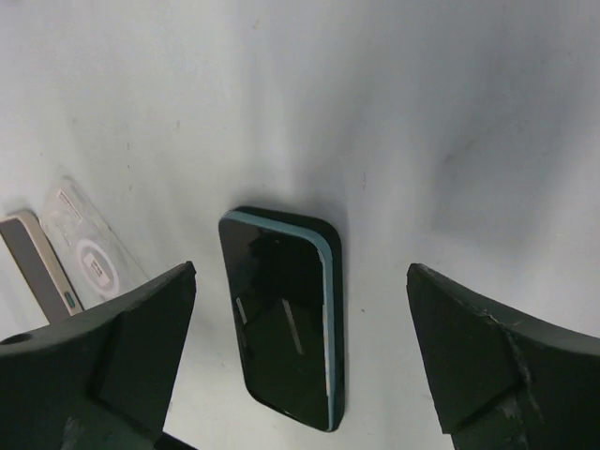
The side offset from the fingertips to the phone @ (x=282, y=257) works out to 1.0 centimeters to the left.
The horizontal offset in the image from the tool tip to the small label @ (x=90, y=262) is 18.7 centimeters to the left.
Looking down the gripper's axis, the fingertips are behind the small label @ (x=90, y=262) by 9.7 centimeters.
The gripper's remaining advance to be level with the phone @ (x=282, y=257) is 3.0 centimeters.
